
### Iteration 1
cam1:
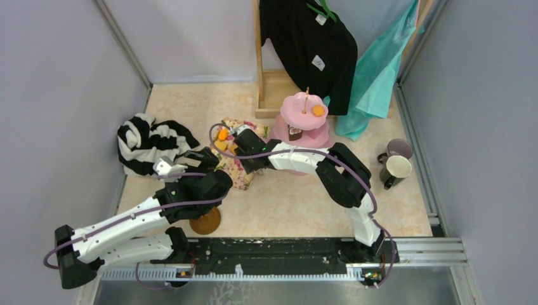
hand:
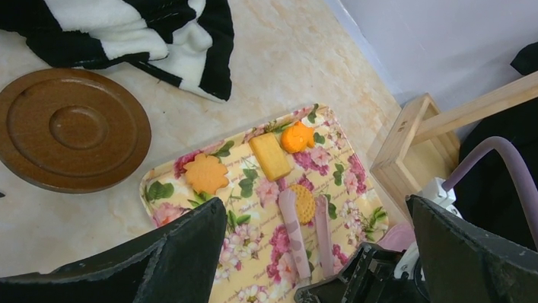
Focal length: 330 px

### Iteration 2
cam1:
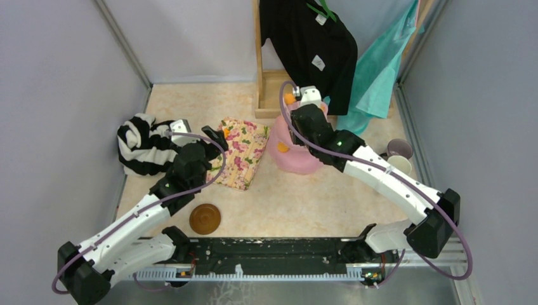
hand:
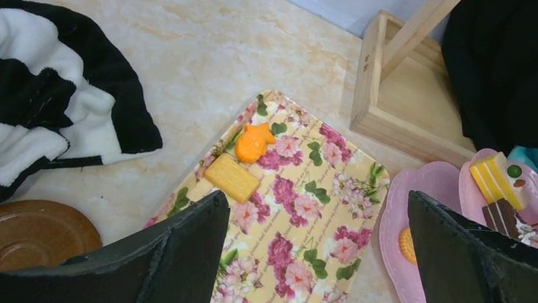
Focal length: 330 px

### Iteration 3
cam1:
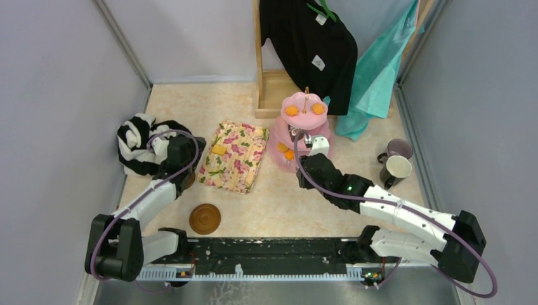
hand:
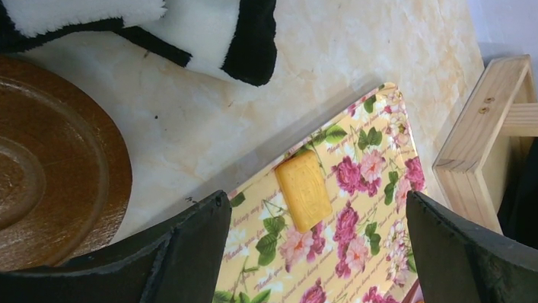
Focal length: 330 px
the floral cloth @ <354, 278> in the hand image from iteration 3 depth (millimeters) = 304
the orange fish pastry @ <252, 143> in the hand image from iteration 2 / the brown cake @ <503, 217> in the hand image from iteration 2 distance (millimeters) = 288
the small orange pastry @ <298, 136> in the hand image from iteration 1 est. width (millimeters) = 34
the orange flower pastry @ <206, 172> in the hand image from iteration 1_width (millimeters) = 39
